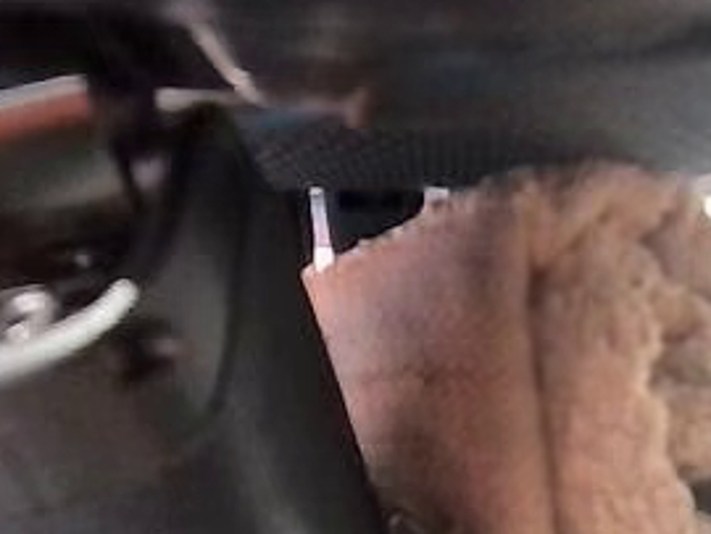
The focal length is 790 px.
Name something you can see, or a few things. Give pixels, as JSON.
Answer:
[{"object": "cloth", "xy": [596, 511]}]

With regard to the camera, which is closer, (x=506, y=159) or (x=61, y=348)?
(x=61, y=348)

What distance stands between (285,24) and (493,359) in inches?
1.23

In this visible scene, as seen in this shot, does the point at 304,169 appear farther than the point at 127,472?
Yes

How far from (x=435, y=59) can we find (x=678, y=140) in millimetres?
26

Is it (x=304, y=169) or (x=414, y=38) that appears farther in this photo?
(x=304, y=169)

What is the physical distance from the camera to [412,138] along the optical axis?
7.2 cm

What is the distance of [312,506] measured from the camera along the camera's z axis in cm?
6.4

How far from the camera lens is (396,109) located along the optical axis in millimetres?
66

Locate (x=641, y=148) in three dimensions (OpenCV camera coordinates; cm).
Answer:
(2.5, -1.0, 7.2)

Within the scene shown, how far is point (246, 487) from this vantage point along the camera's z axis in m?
0.06

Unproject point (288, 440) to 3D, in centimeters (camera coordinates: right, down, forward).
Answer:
(-0.5, 1.4, 6.3)

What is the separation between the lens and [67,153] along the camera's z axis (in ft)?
0.19

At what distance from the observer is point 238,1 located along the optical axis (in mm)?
55

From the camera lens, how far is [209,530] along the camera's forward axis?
2.34 inches

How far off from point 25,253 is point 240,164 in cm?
1.7

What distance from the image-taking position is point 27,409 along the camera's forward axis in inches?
2.07
